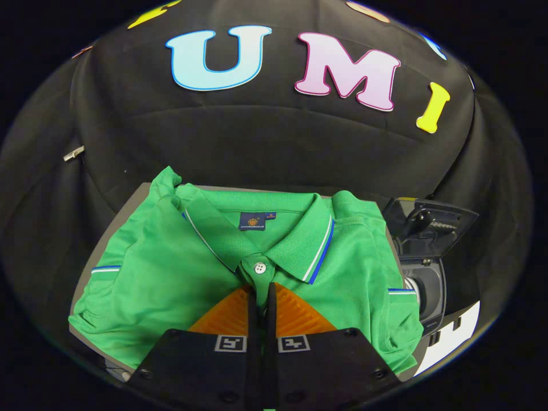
the spot at pixel [163, 147] vs the green polo shirt at [170, 268] nearer camera ... The green polo shirt at [170, 268]
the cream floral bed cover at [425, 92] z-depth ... No cream floral bed cover visible
